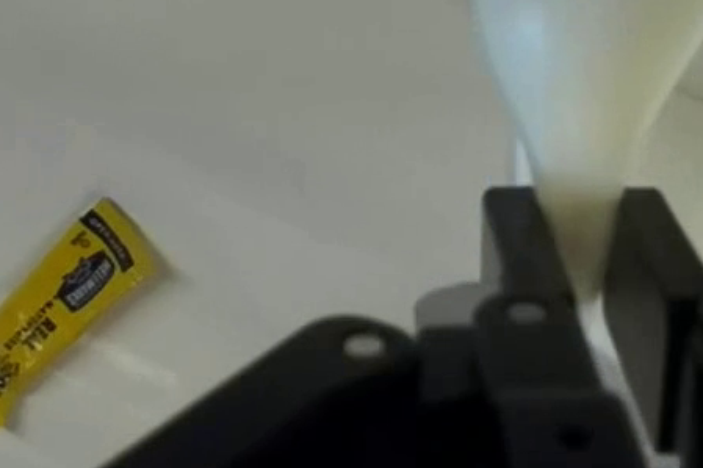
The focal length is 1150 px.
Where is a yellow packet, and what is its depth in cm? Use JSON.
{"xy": [97, 263], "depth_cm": 35.7}
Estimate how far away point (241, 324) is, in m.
0.362
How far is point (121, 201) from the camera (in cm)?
35.3
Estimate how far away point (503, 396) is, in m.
0.105
